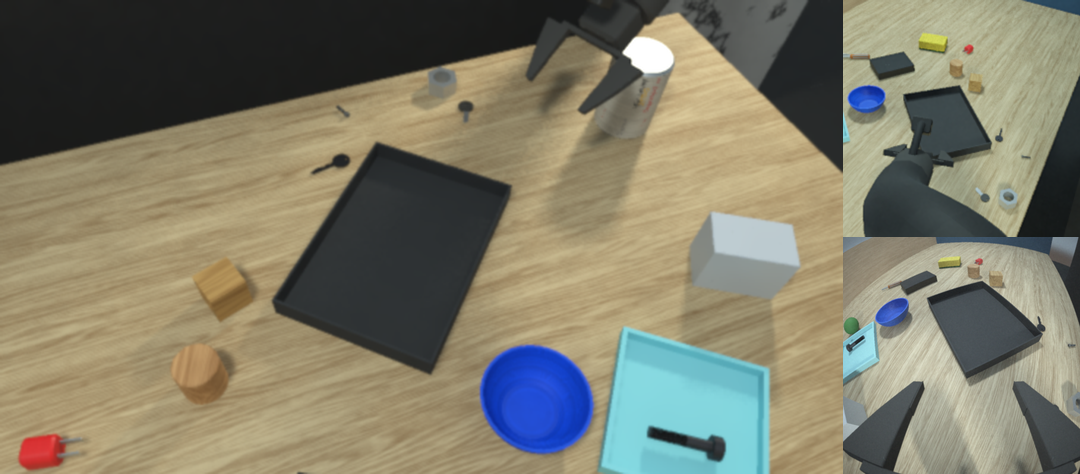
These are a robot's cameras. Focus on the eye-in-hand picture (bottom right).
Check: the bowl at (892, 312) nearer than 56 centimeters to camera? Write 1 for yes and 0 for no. 1
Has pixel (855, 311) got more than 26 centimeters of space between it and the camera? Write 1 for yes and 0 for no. 1
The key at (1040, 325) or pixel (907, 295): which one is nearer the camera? the key at (1040, 325)
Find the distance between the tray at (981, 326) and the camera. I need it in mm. about 295 millimeters
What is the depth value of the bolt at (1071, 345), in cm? about 24.1 centimeters
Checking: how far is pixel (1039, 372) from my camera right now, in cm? about 22.5 centimeters
